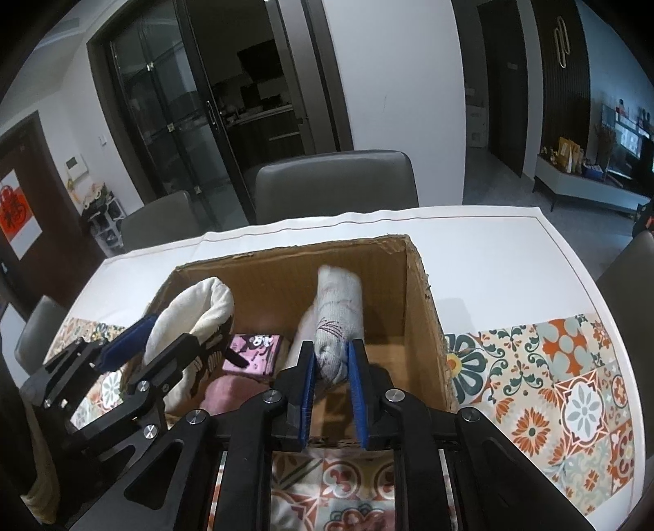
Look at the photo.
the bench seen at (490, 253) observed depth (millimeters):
355
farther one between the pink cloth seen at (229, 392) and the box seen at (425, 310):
pink cloth
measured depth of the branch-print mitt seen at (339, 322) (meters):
0.139
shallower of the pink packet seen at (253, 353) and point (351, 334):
point (351, 334)
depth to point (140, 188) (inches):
54.0
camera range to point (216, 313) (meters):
0.148
